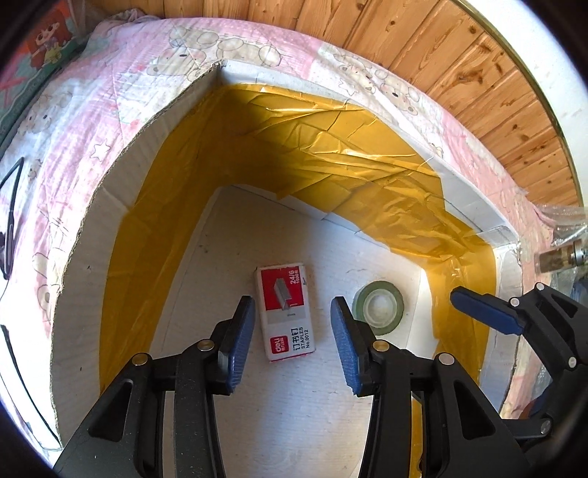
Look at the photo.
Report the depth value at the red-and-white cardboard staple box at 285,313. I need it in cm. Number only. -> 15.6
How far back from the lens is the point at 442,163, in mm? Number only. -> 89
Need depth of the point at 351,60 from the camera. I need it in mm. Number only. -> 271
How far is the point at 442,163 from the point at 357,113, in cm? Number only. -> 5.0
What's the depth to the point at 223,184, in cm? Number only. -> 16.8
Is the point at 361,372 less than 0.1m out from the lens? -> yes
